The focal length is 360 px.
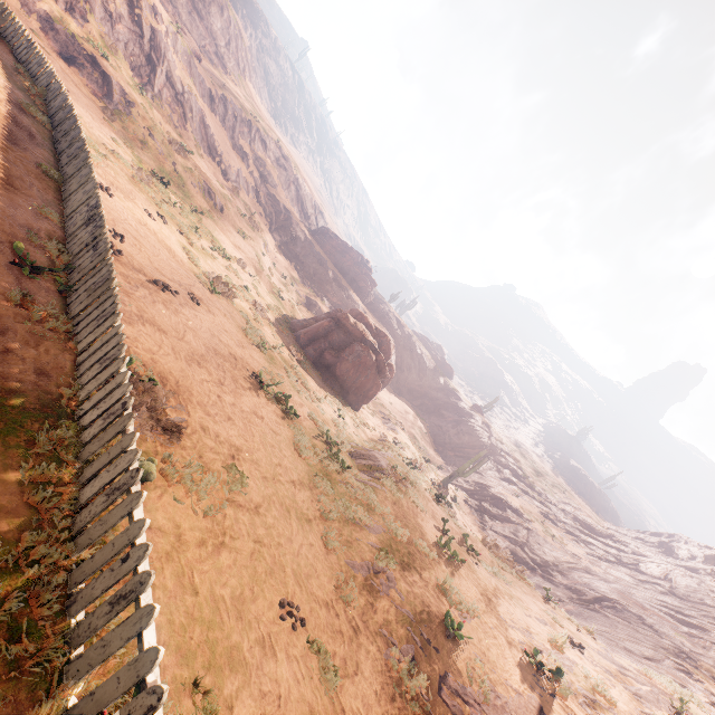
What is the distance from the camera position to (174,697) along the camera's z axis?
10.7 ft

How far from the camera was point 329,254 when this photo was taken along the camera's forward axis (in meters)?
52.2

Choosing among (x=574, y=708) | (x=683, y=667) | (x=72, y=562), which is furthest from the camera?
(x=683, y=667)

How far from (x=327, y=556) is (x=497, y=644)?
15.4 feet

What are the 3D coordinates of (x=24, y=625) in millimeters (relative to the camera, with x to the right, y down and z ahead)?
(-2429, 1949, 2604)

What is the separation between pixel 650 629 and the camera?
2161cm

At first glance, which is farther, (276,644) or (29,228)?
(29,228)

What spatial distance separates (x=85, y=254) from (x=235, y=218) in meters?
26.1

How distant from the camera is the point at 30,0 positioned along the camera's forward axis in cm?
1941

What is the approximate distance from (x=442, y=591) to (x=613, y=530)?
53.9 m

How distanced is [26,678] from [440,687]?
669 cm

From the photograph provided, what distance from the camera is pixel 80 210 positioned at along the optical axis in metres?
7.86

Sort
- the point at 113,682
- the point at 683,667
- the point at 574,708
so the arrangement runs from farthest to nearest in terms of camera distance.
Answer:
the point at 683,667 > the point at 574,708 > the point at 113,682

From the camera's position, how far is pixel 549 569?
2759cm

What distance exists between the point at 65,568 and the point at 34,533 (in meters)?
0.42

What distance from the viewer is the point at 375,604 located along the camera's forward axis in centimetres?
706

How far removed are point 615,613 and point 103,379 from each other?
31.1 m

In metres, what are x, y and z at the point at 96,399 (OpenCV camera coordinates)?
(-3.18, 0.51, 4.36)

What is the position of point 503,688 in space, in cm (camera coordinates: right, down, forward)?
(295, 669, 722)

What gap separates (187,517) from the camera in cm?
482

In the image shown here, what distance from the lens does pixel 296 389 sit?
14414 mm

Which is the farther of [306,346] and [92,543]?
[306,346]

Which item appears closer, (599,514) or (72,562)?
(72,562)
